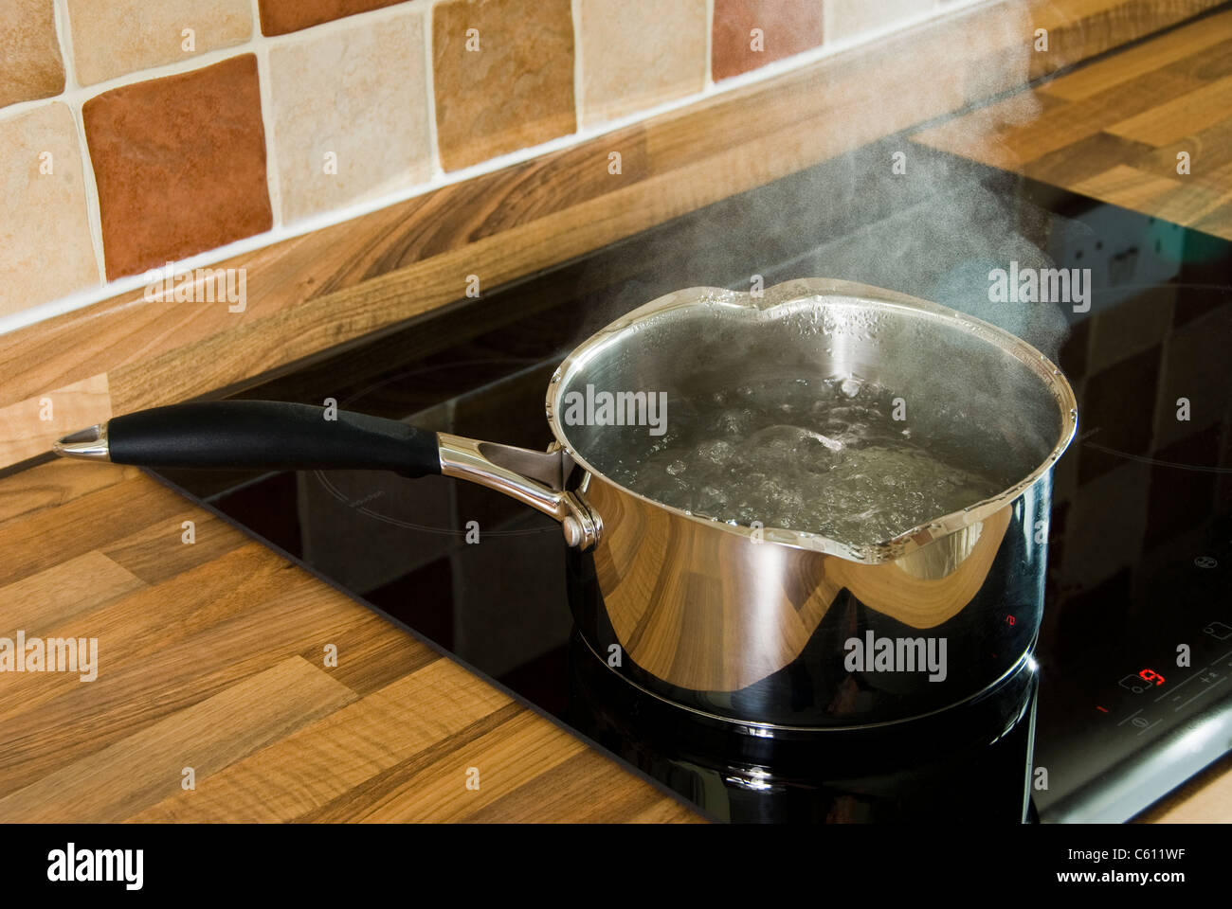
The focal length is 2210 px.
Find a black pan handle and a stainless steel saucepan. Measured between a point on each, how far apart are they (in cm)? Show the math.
Black pan handle: at (257, 437), depth ≈ 74.1 cm
Stainless steel saucepan: at (706, 568), depth ≈ 69.2 cm
Offset across the image ≈ 15.5 cm
Depth offset = 74.1 - 69.2 = 4.9 cm
Distance = √(offset across the image² + depth offset²) = √(15.5² + 4.9²) = 16.3 cm
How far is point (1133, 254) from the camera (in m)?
1.04
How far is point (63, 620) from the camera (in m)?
0.78
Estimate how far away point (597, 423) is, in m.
0.79
